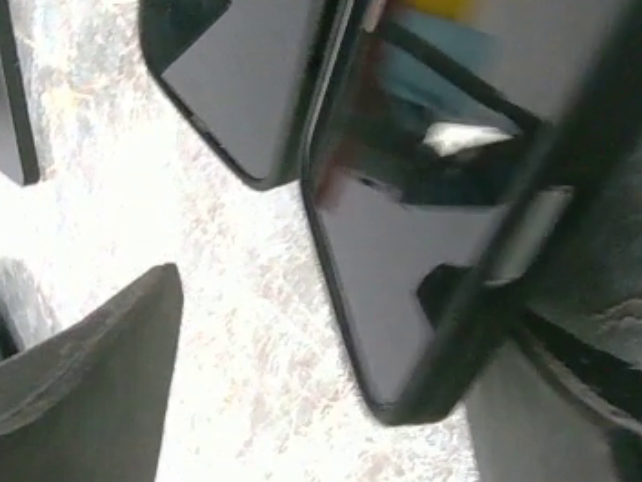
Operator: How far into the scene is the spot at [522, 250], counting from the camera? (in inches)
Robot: 4.0
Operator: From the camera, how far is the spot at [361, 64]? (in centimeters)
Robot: 13.3
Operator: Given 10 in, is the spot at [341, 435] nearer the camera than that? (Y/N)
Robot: Y
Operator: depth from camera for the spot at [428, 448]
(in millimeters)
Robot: 181
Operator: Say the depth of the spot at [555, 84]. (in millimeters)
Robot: 92
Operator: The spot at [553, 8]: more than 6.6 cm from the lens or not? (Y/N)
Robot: Y
